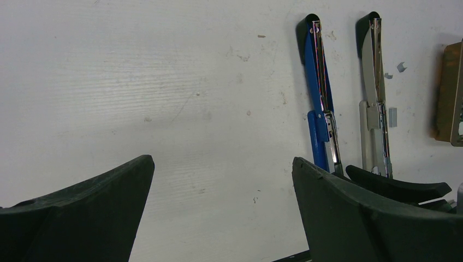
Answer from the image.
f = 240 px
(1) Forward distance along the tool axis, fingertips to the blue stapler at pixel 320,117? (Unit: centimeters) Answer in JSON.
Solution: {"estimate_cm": 16.2}
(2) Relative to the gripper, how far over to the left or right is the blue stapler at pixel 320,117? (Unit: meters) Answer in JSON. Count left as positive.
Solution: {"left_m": -0.138}
